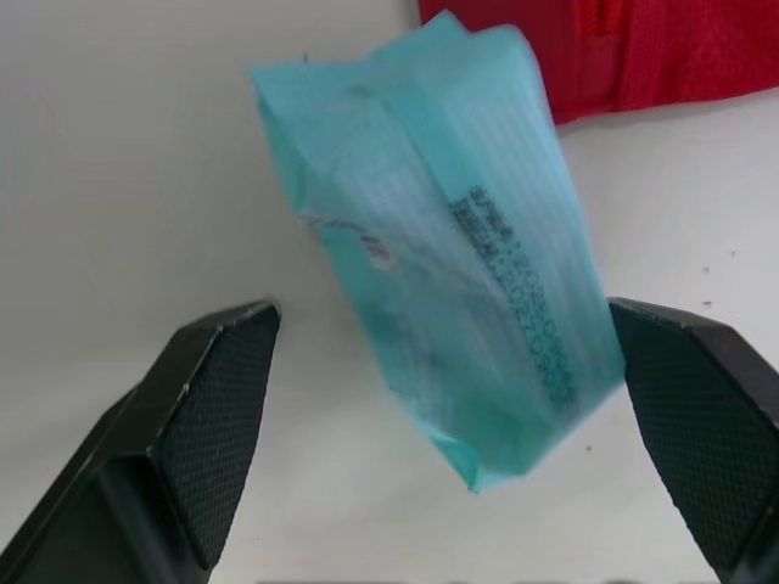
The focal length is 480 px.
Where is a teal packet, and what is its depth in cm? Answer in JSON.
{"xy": [418, 155], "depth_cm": 7.8}
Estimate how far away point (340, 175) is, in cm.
7.7
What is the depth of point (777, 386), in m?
0.063
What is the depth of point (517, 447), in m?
0.094
